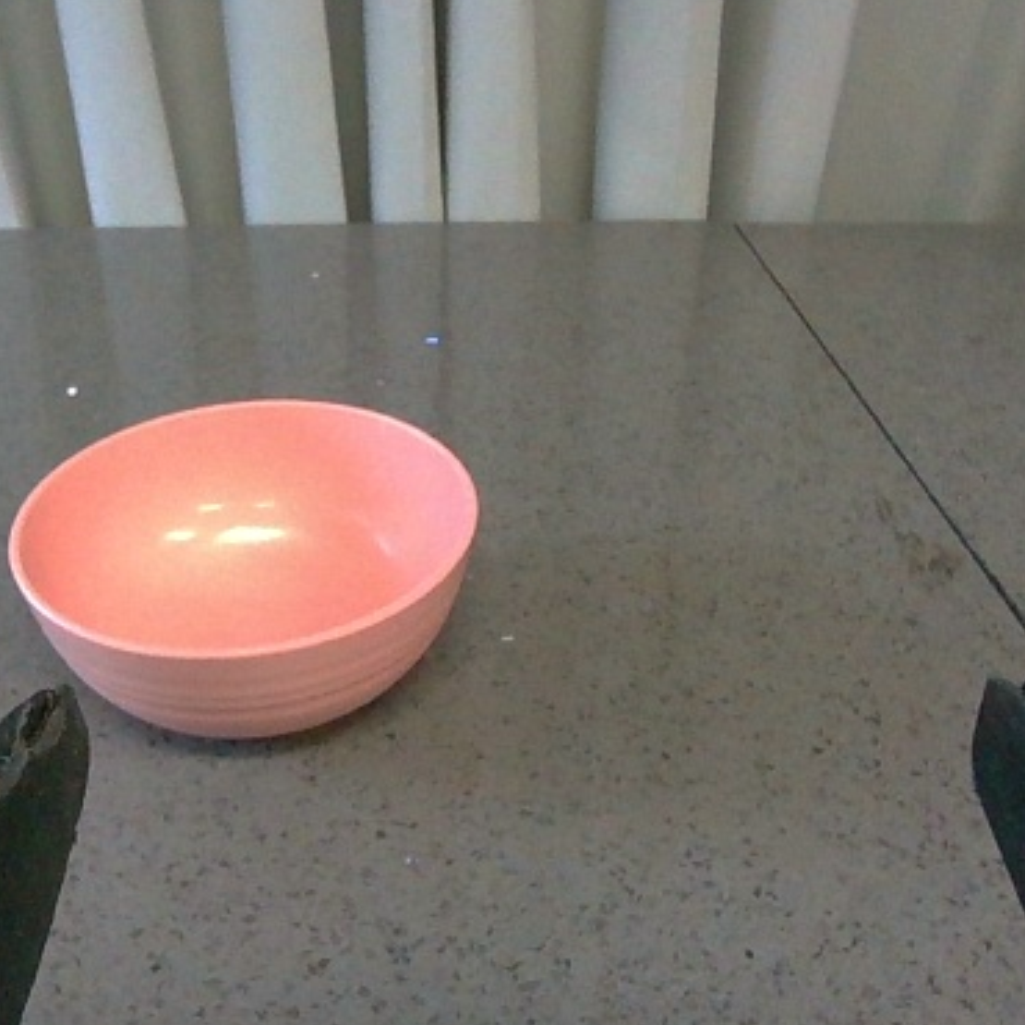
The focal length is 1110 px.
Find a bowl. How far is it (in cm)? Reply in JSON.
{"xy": [247, 563], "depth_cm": 38.8}
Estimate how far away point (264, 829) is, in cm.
29.2
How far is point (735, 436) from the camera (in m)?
0.472
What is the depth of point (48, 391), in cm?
52.1
